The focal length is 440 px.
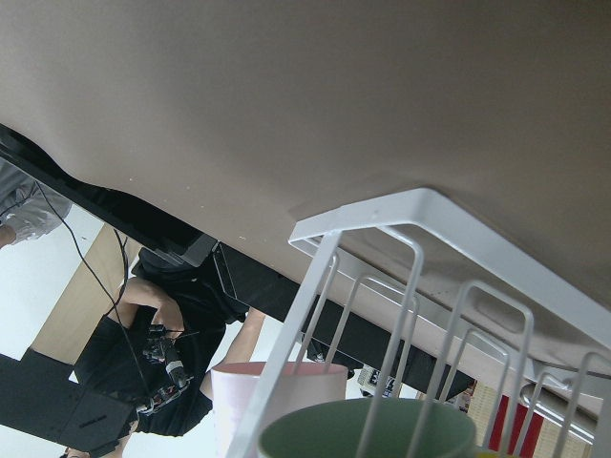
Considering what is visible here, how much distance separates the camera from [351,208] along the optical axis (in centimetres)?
20.0

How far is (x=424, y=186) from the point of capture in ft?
0.517

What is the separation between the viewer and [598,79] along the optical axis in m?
0.086

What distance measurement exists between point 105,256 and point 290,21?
963 mm

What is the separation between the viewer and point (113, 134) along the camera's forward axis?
270 mm

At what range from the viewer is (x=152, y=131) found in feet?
0.766

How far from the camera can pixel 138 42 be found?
0.152m

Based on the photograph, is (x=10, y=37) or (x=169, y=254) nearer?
(x=10, y=37)

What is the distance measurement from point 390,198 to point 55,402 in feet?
3.289

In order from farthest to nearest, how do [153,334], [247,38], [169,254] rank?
[153,334] → [169,254] → [247,38]

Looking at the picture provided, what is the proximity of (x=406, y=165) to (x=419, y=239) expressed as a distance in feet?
0.185

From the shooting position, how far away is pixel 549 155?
11.3cm

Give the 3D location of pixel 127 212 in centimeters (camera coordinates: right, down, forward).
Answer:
(-19.2, -2.1, 47.7)

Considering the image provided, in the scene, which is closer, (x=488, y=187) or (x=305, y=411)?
(x=488, y=187)

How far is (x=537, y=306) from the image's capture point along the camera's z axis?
20.3 cm

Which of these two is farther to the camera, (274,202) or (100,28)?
(274,202)

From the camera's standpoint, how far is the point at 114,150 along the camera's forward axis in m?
0.307

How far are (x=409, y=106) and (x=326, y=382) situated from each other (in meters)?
0.151

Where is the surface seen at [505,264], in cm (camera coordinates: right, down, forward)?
(7.3, 1.2, 16.2)

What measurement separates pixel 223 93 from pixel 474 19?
9.6cm

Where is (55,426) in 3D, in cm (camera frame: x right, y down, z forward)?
(-52.0, 40.5, 91.9)

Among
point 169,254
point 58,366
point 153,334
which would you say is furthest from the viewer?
point 153,334

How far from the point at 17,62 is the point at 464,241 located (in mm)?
233
